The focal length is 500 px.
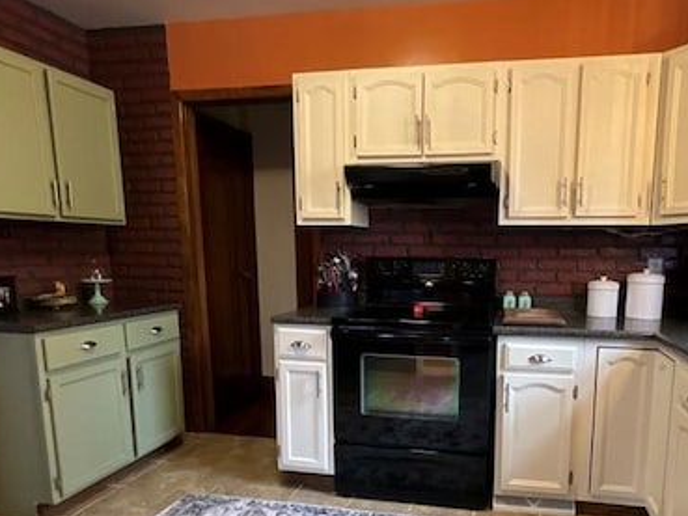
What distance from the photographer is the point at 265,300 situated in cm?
452

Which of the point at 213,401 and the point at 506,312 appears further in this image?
the point at 213,401

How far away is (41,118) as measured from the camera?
2.92 m

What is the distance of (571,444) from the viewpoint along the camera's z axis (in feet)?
6.69

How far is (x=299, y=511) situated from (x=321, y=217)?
4.91ft

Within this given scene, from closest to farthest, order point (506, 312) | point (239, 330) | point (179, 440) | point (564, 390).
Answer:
point (564, 390)
point (506, 312)
point (179, 440)
point (239, 330)

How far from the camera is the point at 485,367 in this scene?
7.01ft

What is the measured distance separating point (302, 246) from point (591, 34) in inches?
97.4

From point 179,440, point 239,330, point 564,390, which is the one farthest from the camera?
point 239,330

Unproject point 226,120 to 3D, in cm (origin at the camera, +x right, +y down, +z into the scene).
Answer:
(-82, -98, 407)

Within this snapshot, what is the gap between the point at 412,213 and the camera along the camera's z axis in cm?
292

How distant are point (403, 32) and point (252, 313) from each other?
253 cm

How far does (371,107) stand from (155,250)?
5.68 ft

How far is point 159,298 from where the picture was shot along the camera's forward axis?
11.5 feet

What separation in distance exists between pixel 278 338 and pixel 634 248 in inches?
76.5

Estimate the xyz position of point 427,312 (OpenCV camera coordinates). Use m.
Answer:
(0.46, 0.30, 2.63)

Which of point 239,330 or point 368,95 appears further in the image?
point 239,330

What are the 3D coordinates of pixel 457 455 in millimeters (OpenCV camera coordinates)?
(538, 934, 2195)

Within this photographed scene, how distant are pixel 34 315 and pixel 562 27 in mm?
3018

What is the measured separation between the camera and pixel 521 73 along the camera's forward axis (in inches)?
96.0

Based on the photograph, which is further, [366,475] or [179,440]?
[179,440]

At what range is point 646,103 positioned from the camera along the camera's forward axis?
7.39 feet

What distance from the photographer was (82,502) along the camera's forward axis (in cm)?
255
